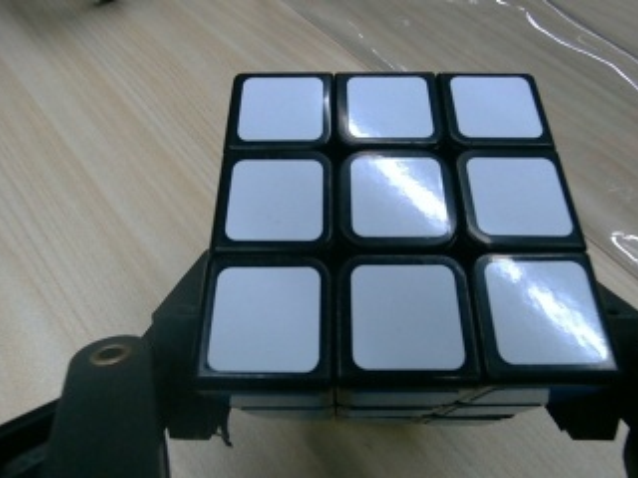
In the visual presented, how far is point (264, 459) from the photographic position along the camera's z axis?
118 mm

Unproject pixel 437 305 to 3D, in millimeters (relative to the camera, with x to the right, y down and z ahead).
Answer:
(18, 10, 64)

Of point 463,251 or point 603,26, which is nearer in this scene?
point 463,251

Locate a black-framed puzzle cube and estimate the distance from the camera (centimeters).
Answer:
(385, 230), 7.1 centimeters

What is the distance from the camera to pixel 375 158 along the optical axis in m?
0.078

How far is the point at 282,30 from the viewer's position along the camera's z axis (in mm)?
207

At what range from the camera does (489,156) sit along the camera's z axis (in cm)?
7.7

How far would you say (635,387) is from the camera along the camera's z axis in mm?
67

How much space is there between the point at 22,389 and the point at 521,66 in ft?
0.751

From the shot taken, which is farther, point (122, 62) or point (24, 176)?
point (122, 62)

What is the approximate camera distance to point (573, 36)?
20.9 cm

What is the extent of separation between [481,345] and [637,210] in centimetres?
14.0

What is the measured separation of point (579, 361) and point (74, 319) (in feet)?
0.448

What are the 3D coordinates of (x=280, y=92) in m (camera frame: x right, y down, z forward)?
(-0.008, -0.029, 0.086)

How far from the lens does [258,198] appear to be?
7.5 centimetres

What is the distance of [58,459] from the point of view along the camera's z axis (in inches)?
2.00

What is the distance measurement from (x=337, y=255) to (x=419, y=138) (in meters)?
0.028

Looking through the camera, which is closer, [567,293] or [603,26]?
[567,293]
